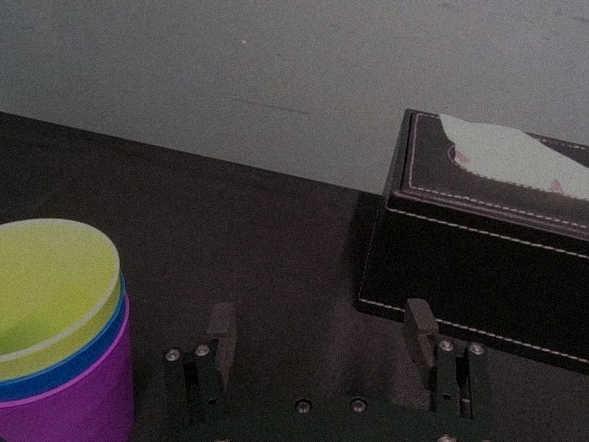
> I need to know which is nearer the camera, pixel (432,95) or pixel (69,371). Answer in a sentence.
Pixel (69,371) is nearer the lens.
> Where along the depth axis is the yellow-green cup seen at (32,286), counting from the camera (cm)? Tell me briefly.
Depth: 16.8cm.
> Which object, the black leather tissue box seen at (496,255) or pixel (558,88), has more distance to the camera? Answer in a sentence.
I think pixel (558,88).
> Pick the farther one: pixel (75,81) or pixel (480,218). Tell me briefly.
Farther: pixel (75,81)
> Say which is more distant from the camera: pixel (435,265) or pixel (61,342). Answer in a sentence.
Pixel (435,265) is further.
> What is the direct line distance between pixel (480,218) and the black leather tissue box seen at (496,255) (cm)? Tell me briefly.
Estimated: 2.6cm.
